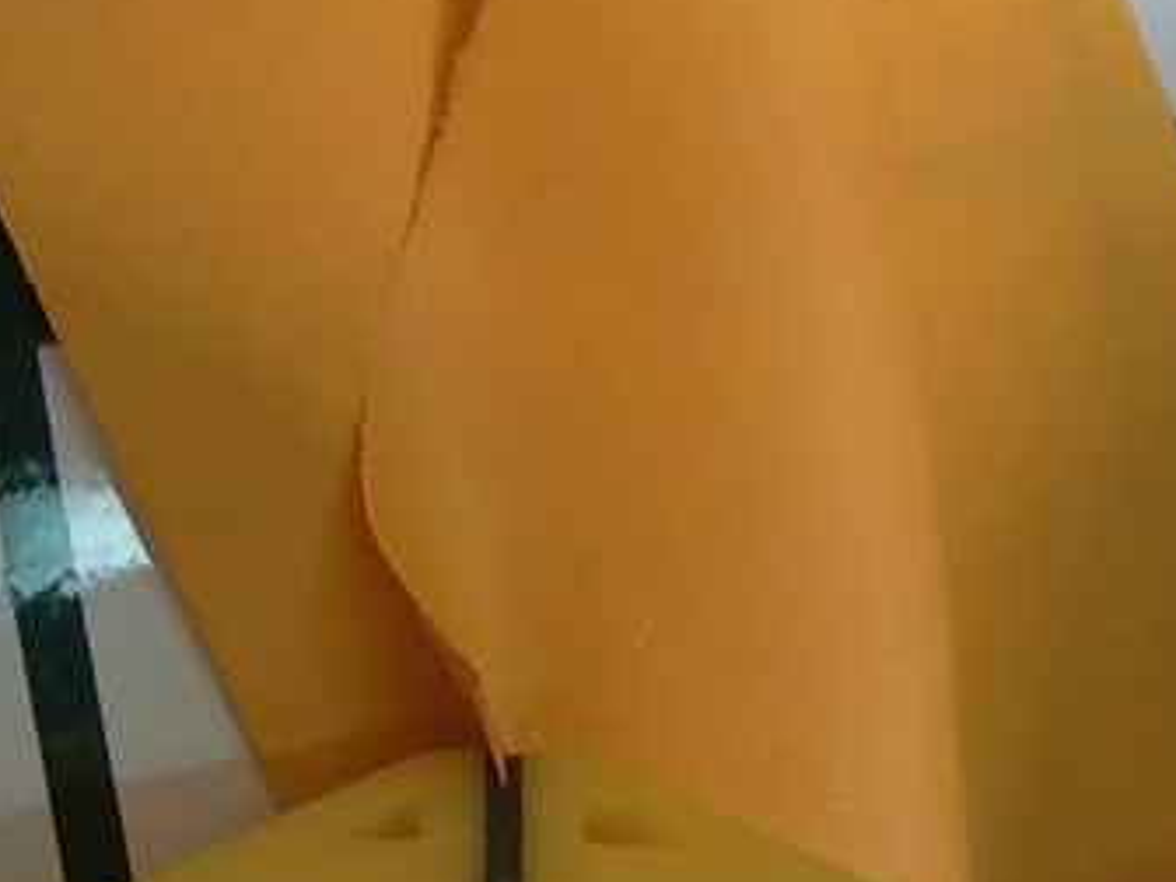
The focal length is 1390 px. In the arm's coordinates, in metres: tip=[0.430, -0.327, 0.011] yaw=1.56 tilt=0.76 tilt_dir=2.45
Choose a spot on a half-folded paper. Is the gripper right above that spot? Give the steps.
Half-folded paper: at (841, 379)
Going straight down, the gripper lands at: (480, 813)
Gap right in the image ≈ 0.024 m
Gap up in the image ≈ 0.030 m
Image right, in the arm's axes = (cos(yaw), sin(yaw)) = (cos(1.56), sin(1.56)) = (0.011, 1.000)
Image up, in the arm's axes = (-sin(yaw), cos(yaw)) = (-1.000, 0.011)
Move = gap right * image right + gap up * image up = 0.024 * (0.011, 1.000) + 0.030 * (-1.000, 0.011) = (-0.030, 0.024) m
Goal = tip + move = (0.430, -0.327) + (-0.030, 0.024) = (0.400, -0.303) m
Distance to move = sqrt((-0.030)^2 + 0.024^2) = 0.038 m
Lined up (within 0.02 m)? 0.038 >= 0.02, so no
